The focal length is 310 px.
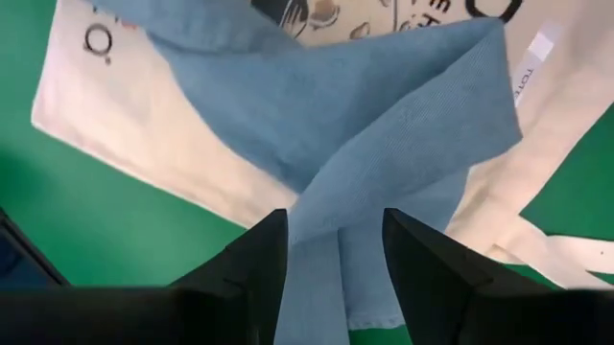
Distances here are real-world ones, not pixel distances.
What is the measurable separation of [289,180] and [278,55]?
82 mm

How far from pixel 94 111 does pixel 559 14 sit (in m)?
0.308

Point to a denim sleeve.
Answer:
[385,125]

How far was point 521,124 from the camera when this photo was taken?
193 mm

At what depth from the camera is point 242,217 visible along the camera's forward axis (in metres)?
0.234

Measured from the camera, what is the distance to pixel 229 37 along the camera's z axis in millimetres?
183

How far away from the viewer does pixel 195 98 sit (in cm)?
20.5

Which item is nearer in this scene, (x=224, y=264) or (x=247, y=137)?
(x=224, y=264)

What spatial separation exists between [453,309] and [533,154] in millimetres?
179

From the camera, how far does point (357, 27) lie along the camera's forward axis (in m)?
0.190

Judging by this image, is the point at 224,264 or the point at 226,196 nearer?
the point at 224,264

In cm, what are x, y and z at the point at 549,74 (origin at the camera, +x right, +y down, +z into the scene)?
(14.8, -6.0, 18.4)

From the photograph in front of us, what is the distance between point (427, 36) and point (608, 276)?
21.4 centimetres

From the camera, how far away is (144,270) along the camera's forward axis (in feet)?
0.855

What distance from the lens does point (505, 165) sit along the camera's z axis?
0.659 ft

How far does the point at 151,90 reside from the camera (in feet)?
0.708

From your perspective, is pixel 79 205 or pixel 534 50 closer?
pixel 534 50

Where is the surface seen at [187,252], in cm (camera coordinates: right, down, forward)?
(-9.5, 6.4, 25.1)
